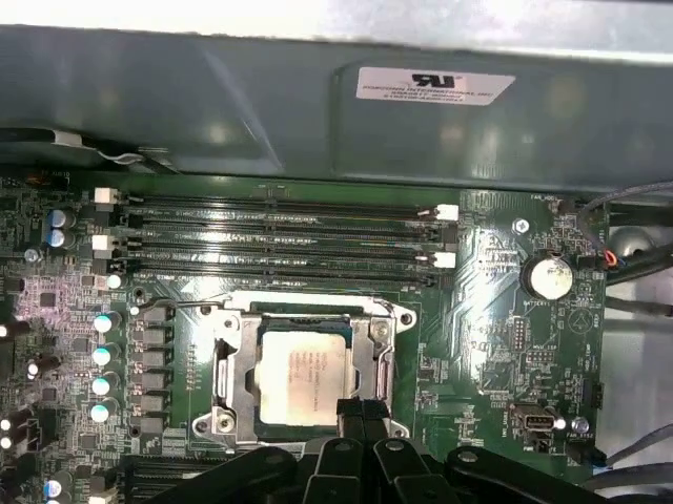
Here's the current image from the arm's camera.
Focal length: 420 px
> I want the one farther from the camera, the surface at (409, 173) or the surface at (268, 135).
surface at (409, 173)
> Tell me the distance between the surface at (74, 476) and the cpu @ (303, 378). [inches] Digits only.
4.8
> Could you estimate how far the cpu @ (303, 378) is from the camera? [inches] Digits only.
7.5
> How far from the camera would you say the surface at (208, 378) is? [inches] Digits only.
7.8
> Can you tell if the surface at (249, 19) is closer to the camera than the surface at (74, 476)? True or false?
true
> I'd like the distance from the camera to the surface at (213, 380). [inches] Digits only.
7.7
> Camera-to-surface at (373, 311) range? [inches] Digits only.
7.8
